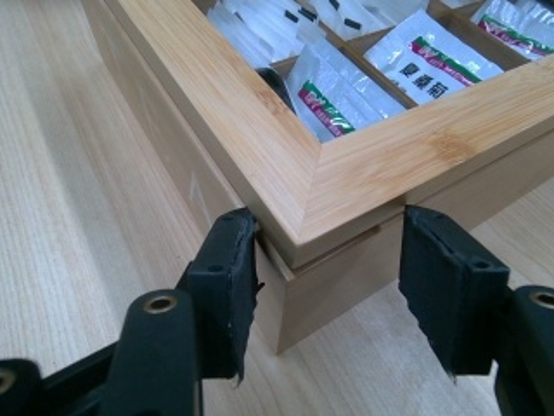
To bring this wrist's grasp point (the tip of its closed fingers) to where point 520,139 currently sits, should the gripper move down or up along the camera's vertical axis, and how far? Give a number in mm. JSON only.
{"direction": "up", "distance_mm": 28}

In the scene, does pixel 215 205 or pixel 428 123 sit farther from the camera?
pixel 215 205

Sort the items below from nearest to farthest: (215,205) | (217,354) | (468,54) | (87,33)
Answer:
(217,354)
(215,205)
(468,54)
(87,33)

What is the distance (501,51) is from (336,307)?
0.139 m

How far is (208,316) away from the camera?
0.071 m

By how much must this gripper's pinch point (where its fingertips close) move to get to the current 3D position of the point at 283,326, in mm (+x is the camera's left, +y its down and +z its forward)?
(13, 27, 1)

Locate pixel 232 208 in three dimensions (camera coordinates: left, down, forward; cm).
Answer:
(1.1, 0.0, 10.0)

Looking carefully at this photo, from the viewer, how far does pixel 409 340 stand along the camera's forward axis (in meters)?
0.163

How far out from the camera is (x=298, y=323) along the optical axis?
4.95 inches

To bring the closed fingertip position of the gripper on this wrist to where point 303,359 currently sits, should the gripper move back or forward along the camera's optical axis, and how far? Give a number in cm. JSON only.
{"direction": "forward", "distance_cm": 4.5}

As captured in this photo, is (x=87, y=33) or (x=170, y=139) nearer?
(x=170, y=139)

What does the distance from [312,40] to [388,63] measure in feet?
0.116

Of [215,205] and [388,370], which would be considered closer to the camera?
[215,205]

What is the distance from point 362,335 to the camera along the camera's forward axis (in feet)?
0.535

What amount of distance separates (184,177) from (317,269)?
10.0cm

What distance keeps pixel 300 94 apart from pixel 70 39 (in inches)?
8.57

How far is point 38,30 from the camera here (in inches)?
11.04

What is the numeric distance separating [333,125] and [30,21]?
27.4 cm

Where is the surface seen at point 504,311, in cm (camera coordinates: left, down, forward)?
(-4.2, 1.9, 6.7)

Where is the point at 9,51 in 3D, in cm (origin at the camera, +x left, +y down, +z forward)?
(18.2, -10.7, 26.5)

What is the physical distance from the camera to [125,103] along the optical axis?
0.240 metres

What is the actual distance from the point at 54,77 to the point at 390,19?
8.35 inches

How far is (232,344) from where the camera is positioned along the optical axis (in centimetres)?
7.2

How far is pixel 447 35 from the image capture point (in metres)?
0.162

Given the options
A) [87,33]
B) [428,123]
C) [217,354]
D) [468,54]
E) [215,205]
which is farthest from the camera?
[87,33]

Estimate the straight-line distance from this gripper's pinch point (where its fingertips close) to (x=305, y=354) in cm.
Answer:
7.0

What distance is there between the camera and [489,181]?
5.22 inches
